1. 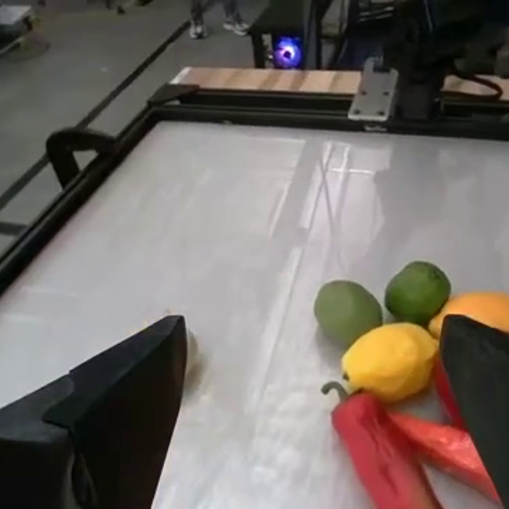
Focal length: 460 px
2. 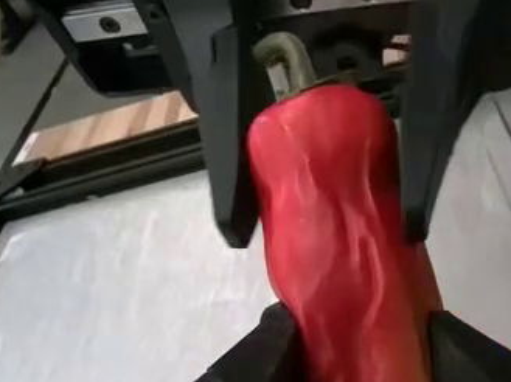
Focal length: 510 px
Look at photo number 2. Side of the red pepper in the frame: right.
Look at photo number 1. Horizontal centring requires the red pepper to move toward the left.
